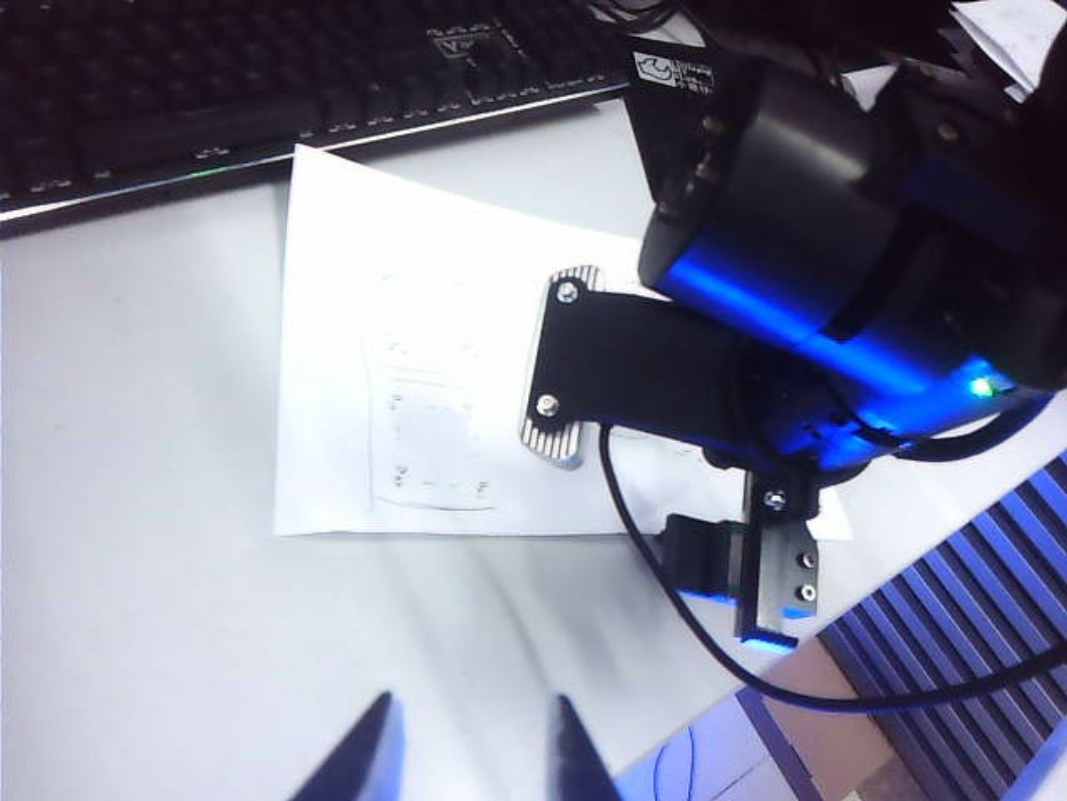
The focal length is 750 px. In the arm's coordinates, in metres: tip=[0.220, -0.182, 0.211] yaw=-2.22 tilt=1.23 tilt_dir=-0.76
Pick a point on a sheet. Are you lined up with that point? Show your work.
Sheet: pixel (402, 351)
Where the gripper would land, going straight down: below the picture
Gap right in the picture ~ -0.010 m
Gap up in the picture ~ 0.222 m
Picture right, in the arm's axes = (cos(yaw), sin(yaw)) = (cos(-2.22), sin(-2.22)) = (-0.605, -0.797)
Picture up, in the arm's axes = (-sin(yaw), cos(yaw)) = (0.797, -0.605)
Move = gap right * picture right + gap up * picture up = -0.010 * (-0.605, -0.797) + 0.222 * (0.797, -0.605) = (0.183, -0.126) m
Goal = tip + move = (0.220, -0.182) + (0.183, -0.126) = (0.403, -0.308) m
Distance to move = sqrt(0.183**2 + (-0.126)**2) = 0.222 m
Lined up (within 0.02 m)? 0.222 >= 0.02, so no
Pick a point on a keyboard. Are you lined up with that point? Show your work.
Keyboard: pixel (252, 85)
Where the gripper would land, going straight down: below the picture
Gap right in the picture ~ -0.107 m
Gap up in the picture ~ 0.324 m
Picture right, in the arm's axes = (cos(yaw), sin(yaw)) = (cos(-2.22), sin(-2.22)) = (-0.605, -0.797)
Picture up, in the arm's axes = (-sin(yaw), cos(yaw)) = (0.797, -0.605)
Move = gap right * picture right + gap up * picture up = -0.107 * (-0.605, -0.797) + 0.324 * (0.797, -0.605) = (0.323, -0.111) m
Goal = tip + move = (0.220, -0.182) + (0.323, -0.111) = (0.543, -0.293) m
Distance to move = sqrt(0.323**2 + (-0.111)**2) = 0.342 m
Lined up (within 0.02 m)? 0.342 >= 0.02, so no
